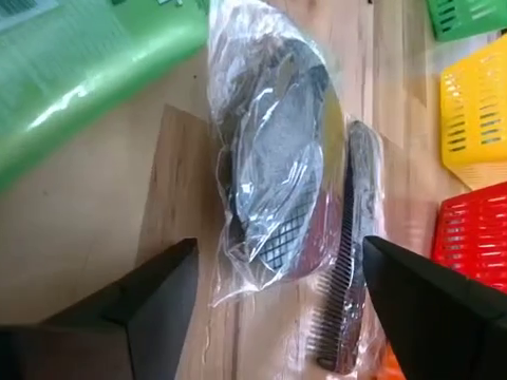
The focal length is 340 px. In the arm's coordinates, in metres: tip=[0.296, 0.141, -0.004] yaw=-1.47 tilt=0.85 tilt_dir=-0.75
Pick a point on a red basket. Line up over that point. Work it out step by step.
Red basket: pixel (492, 244)
Spot straight below the gripper: (280, 249)
Offset right in the image ≈ 0.188 m
Offset up in the image ≈ 0.002 m
Image right, in the arm's axes = (cos(yaw), sin(yaw)) = (cos(-1.47), sin(-1.47)) = (0.101, -0.995)
Image up, in the arm's axes = (-sin(yaw), cos(yaw)) = (0.995, 0.101)
Move = offset right · image right + offset up · image up = 0.188 · (0.101, -0.995) + 0.002 · (0.995, 0.101) = (0.021, -0.187) m
Goal = tip + move = (0.296, 0.141) + (0.021, -0.187) = (0.317, -0.046) m
Length of the move = √(0.021² + (-0.187)²) = 0.188 m
Lined up to begin with (within 0.02 m)? 0.188 ≥ 0.02, so no
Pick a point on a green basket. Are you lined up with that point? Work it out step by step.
Green basket: pixel (464, 19)
Spot straight below the gripper: (280, 249)
Offset right in the image ≈ 0.220 m
Offset up in the image ≈ 0.189 m
Image right, in the arm's axes = (cos(yaw), sin(yaw)) = (cos(-1.47), sin(-1.47)) = (0.101, -0.995)
Image up, in the arm's axes = (-sin(yaw), cos(yaw)) = (0.995, 0.101)
Move = offset right · image right + offset up · image up = 0.220 · (0.101, -0.995) + 0.189 · (0.995, 0.101) = (0.210, -0.200) m
Goal = tip + move = (0.296, 0.141) + (0.210, -0.200) = (0.506, -0.059) m
Length of the move = √(0.210² + (-0.200)²) = 0.290 m
Lined up (within 0.02 m)? 0.290 ≥ 0.02, so no
